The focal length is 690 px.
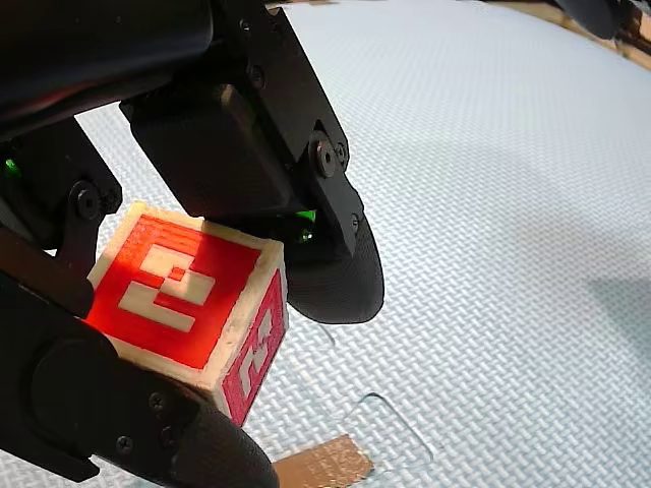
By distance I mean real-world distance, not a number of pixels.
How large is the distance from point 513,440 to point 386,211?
0.422 feet

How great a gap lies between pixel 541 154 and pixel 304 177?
27.3cm

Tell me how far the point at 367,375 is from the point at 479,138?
0.19 meters

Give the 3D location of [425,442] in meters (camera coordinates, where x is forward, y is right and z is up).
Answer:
(0.202, 0.042, -0.050)

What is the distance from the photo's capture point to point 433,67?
0.45 metres

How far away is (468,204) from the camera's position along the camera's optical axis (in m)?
0.30

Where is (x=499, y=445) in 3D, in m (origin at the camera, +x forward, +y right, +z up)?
(0.201, 0.066, -0.052)

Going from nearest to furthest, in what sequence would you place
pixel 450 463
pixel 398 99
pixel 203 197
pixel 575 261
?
1. pixel 203 197
2. pixel 450 463
3. pixel 575 261
4. pixel 398 99

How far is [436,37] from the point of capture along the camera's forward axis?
1.655 feet

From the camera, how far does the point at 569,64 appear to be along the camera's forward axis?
48.7 cm

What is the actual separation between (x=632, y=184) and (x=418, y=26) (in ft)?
0.85

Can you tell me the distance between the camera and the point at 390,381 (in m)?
0.22

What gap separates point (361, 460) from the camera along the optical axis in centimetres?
19.7

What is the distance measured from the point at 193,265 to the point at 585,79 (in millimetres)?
448

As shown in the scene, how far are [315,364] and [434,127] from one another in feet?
0.64

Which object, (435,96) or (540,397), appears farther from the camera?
(435,96)

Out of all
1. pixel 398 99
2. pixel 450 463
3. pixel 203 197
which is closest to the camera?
pixel 203 197

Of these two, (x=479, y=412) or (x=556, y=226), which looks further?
(x=556, y=226)

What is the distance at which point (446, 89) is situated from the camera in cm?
41.6

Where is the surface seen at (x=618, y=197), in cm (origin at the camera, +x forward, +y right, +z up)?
(32.1, 17.5, 4.2)

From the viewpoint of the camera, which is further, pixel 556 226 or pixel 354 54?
pixel 354 54

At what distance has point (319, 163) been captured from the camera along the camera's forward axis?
0.12 meters

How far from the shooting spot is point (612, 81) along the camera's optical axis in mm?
469
